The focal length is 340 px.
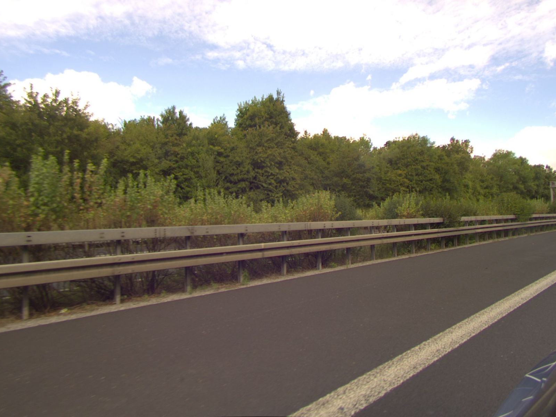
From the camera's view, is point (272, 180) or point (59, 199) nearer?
point (59, 199)

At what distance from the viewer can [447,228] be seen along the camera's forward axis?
14.1 meters

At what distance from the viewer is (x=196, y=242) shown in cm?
713

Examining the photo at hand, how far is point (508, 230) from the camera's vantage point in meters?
22.5

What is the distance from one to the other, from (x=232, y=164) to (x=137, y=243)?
26.1m

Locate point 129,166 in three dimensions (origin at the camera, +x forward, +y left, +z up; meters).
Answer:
(26.84, 11.83, 3.20)

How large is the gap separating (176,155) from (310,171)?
20.0 meters

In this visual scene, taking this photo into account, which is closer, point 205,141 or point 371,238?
point 371,238

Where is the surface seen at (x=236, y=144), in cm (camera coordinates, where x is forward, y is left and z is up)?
(3489, 429, 630)

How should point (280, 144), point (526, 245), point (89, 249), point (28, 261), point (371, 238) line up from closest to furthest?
point (28, 261) < point (89, 249) < point (371, 238) < point (526, 245) < point (280, 144)

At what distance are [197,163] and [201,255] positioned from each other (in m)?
25.7

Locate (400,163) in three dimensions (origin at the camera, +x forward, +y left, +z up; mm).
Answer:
(55971, -19481, 6844)

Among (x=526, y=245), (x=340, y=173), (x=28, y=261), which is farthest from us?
(x=340, y=173)

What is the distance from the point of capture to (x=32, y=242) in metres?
4.82

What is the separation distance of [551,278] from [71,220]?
31.1 ft

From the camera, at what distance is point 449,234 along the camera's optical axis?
14.2m

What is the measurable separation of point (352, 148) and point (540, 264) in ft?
142

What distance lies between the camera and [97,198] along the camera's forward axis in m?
5.94

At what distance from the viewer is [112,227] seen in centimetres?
650

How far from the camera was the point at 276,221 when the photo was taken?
9.21 metres

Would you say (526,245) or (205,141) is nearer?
(526,245)

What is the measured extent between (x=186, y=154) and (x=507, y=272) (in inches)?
1059

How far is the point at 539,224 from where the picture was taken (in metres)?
26.6
